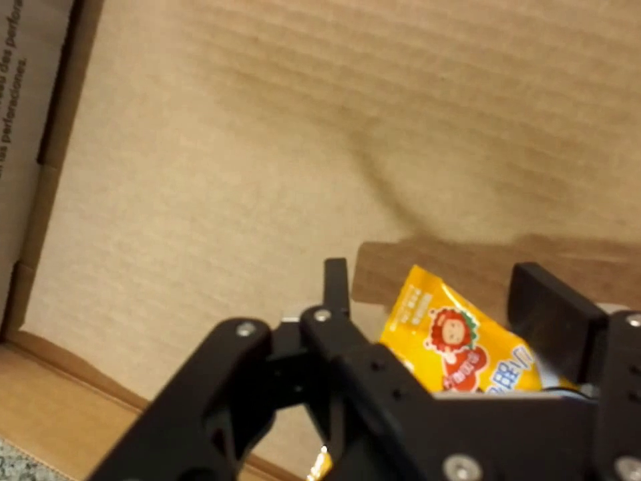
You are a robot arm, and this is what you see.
Q1. What's the camera's distance to the spot at pixel 525,21?
A1. Around 15.5 cm

Q2. Find the distance between the packet @ 459,337 and the camera.
A2. Around 15.3 cm

Q3. Check: the spot at pixel 484,420 nearer than 6.9 cm to camera? Write 1 for yes and 0 for no.
A3. 0

Q4. the spot at pixel 487,62 or the spot at pixel 100,359 nearer to camera
A4. The spot at pixel 487,62

Q5. Q: distance between the spot at pixel 525,21 and the packet @ 459,337?
A5. Around 10.4 cm

Q6. So how far away from us is the spot at pixel 5,133 in this picture?
A6. Around 19.3 cm

Q7. Please estimate how far the spot at pixel 129,169 lies from the spot at pixel 100,359.
A7. Around 8.2 cm

Q8. distance camera the spot at pixel 129,169
A8. Around 20.0 cm

